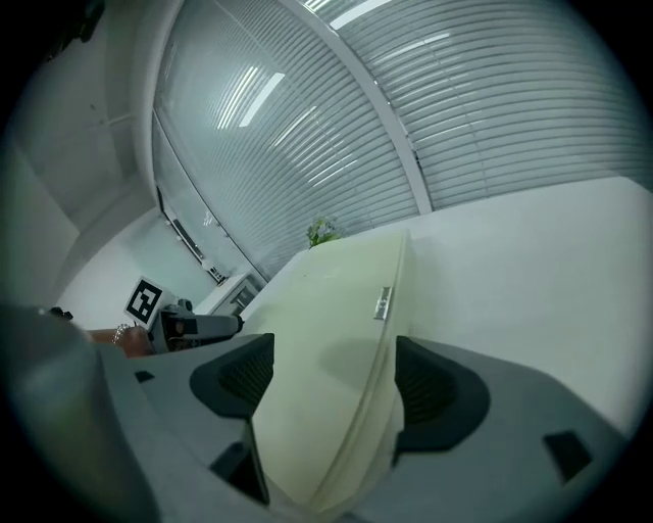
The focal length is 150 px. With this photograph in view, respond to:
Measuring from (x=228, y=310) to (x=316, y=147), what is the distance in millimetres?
1218

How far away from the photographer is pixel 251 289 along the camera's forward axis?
1.15 m

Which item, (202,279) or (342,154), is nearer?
(342,154)

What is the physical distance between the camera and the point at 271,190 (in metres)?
0.56

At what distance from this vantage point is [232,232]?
35.79 inches

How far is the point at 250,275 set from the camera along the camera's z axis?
46.00 inches

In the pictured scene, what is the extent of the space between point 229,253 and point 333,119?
1.19m

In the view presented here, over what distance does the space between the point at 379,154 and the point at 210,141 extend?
30.24 inches

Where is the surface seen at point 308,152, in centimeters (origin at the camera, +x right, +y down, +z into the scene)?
(-6.0, -32.6, 41.4)

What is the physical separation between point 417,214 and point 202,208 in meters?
1.29

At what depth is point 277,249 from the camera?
793 mm

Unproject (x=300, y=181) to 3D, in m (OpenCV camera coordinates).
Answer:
(-0.095, -0.267, 0.489)

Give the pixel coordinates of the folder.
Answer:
[327,307]

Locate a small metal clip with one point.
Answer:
[383,303]

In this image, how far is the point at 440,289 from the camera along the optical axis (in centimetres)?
18.6

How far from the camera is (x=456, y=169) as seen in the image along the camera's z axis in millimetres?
265

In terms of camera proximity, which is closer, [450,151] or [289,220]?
[450,151]

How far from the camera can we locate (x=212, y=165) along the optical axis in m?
0.61

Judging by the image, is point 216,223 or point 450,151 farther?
point 216,223
